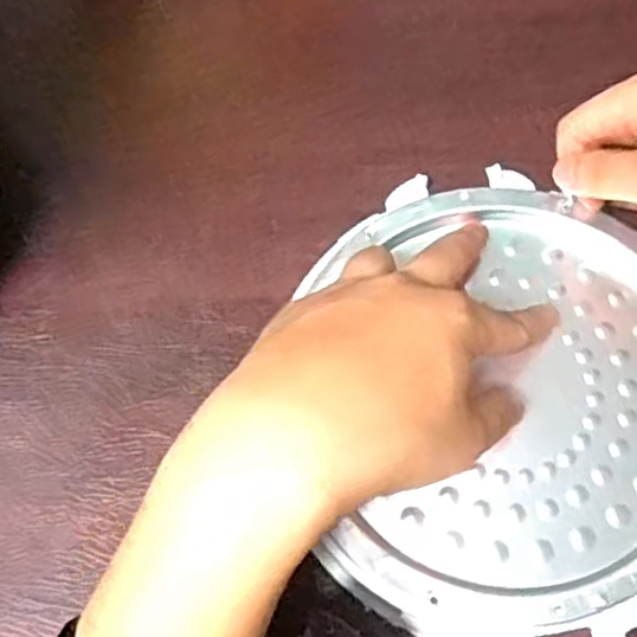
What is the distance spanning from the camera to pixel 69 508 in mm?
337

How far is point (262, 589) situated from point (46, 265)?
21.9cm

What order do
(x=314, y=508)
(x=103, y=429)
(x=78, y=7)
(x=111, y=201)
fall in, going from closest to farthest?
(x=314, y=508)
(x=103, y=429)
(x=111, y=201)
(x=78, y=7)

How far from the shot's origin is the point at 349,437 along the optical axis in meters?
0.22

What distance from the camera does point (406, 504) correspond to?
0.31 meters

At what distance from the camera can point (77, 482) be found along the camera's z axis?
34.1 cm

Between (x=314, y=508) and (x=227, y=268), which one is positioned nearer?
(x=314, y=508)

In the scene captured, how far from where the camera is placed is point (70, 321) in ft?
1.22

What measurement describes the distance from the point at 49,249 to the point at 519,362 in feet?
0.72

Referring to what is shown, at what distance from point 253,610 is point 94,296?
200mm

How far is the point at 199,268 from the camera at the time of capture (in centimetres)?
38.1

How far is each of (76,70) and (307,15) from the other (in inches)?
4.72

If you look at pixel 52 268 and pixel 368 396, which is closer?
pixel 368 396

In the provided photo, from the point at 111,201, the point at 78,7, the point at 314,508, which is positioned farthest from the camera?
the point at 78,7

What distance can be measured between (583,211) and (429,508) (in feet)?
0.50

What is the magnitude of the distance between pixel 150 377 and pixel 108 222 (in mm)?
81

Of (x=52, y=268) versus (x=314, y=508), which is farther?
(x=52, y=268)

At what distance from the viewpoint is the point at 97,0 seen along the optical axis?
435 millimetres

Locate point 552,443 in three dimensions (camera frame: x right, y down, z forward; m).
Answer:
(0.095, 0.051, 0.320)

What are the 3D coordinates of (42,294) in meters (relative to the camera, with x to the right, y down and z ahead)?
(-0.123, -0.010, 0.376)

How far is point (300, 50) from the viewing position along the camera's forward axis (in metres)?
0.42

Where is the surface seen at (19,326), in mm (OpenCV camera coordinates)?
(-131, 4, 371)

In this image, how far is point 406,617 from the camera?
0.30 m
